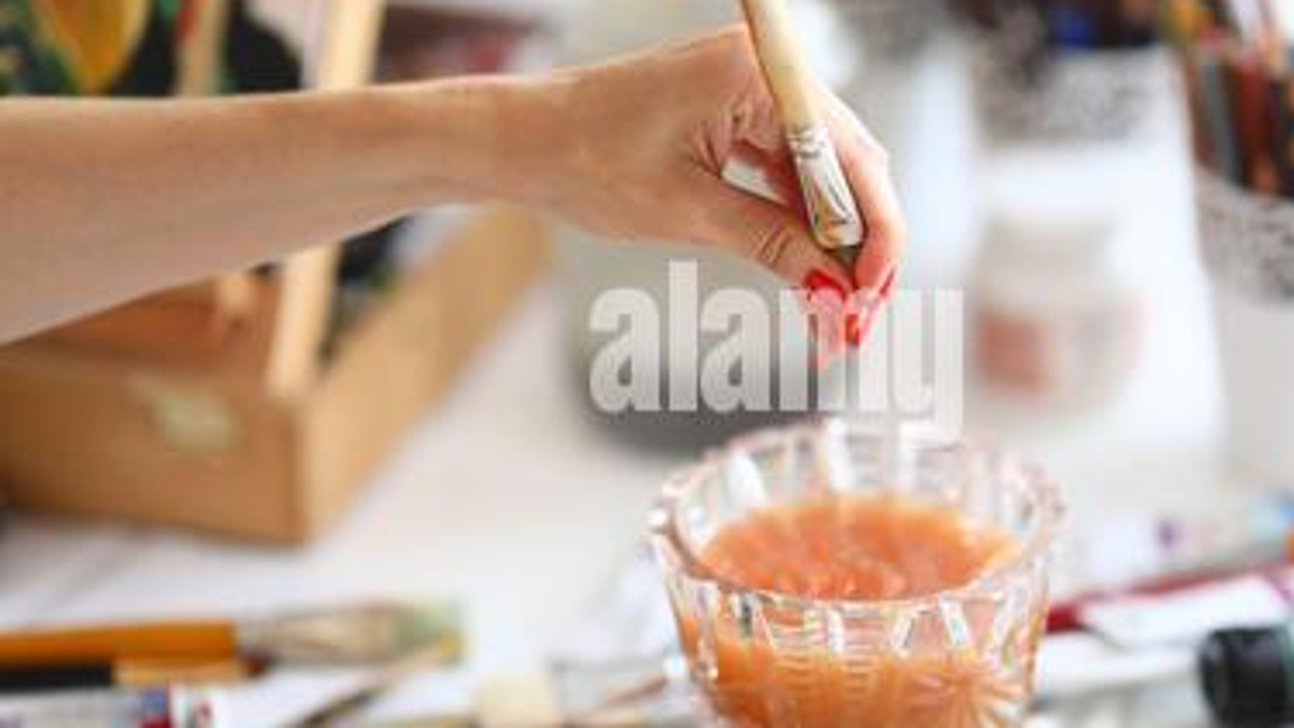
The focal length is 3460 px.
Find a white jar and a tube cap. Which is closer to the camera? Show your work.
White jar: at (1057, 308), depth ≈ 96.4 cm
Tube cap: at (1250, 677), depth ≈ 81.5 cm
Comparison: 81.5 < 96.4
Answer: tube cap
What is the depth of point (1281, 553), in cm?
88.3
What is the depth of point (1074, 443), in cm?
96.4
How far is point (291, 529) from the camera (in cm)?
91.9
